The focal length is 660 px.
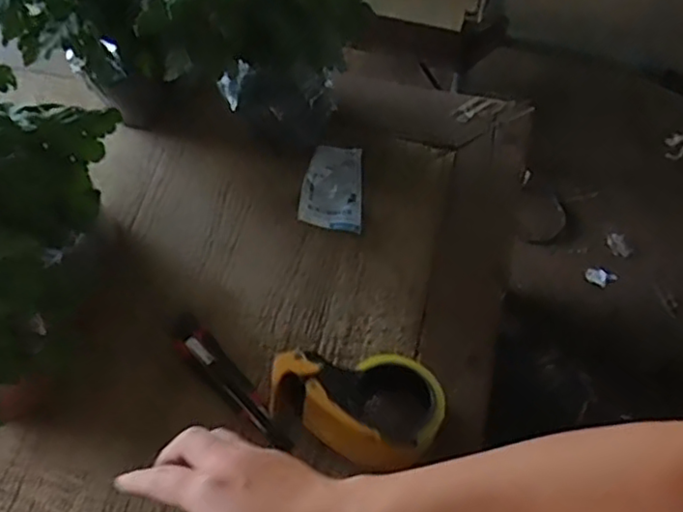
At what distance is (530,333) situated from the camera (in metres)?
1.36

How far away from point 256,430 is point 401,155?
0.38 meters

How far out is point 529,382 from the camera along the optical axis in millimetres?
1404

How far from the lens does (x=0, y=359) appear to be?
546mm

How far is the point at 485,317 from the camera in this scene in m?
0.78

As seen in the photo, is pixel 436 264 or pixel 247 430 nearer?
pixel 247 430

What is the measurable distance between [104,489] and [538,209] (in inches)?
42.78

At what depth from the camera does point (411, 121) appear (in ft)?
2.75

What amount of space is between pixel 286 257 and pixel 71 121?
282 millimetres

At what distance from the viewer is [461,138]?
0.84 metres

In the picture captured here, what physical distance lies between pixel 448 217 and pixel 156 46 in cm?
38.6

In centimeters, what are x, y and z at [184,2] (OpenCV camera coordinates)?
(-13.3, -21.6, 56.1)

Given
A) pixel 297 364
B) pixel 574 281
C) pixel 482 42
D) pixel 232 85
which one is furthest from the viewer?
pixel 574 281

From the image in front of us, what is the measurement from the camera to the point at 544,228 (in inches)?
58.12

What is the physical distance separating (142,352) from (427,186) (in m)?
0.39

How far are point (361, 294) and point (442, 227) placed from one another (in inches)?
5.28

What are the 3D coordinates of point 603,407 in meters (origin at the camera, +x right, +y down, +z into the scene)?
(0.540, 0.312, 1.341)

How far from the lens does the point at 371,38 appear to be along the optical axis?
1.12m

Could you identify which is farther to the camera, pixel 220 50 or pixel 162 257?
pixel 162 257

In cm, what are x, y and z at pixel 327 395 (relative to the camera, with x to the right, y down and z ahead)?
(-1.4, 13.8, 64.7)

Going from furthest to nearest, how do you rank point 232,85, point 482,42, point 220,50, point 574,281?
point 574,281, point 482,42, point 232,85, point 220,50

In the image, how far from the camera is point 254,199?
818 mm
